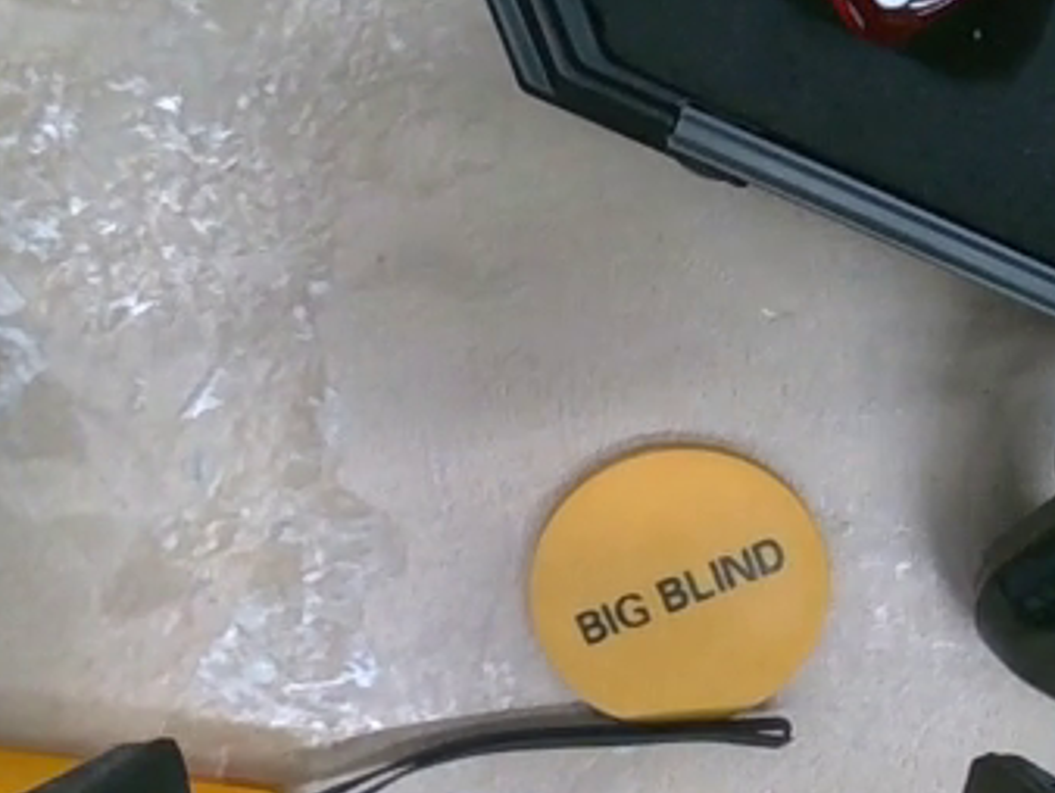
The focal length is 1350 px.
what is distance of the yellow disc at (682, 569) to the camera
The camera is 21.4 cm from the yellow disc at (682, 569).
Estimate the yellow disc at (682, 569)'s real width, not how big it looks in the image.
4.7 cm
